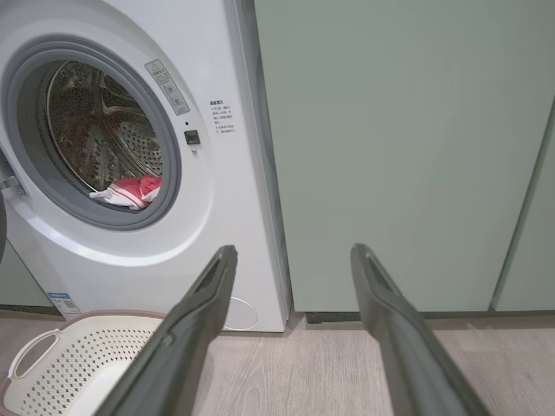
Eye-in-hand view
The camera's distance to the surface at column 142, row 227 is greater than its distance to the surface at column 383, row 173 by 14.0 cm.
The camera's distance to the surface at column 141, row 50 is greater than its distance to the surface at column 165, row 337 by 38.0 cm.
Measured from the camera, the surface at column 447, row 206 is 47.9 cm away.
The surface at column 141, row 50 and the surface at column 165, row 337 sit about 49.7 cm from each other.
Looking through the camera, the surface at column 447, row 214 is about 48.4 cm away.
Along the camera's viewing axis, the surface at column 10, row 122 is 54.1 cm out.
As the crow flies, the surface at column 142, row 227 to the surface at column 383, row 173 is 49.1 cm.
